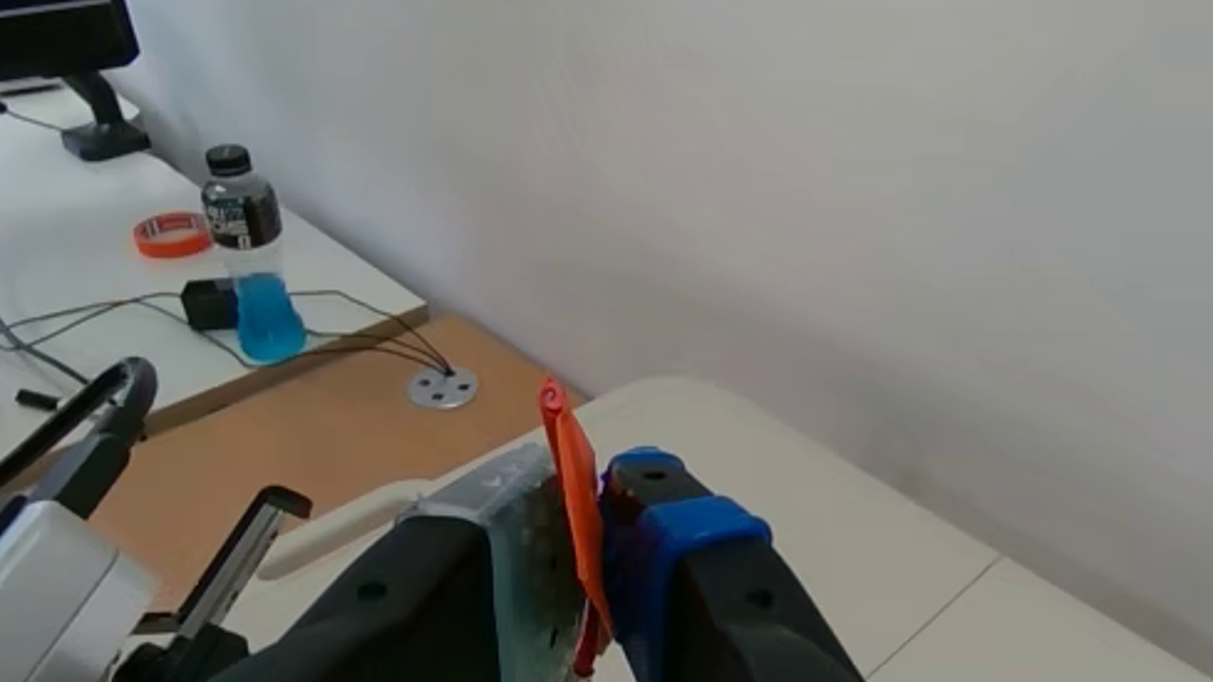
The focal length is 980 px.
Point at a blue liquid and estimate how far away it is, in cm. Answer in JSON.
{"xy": [269, 323], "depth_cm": 104.1}
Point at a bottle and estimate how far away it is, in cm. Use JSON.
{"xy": [241, 199], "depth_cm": 93.4}
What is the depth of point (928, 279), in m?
0.681
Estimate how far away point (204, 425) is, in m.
0.974
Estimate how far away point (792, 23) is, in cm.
66.4
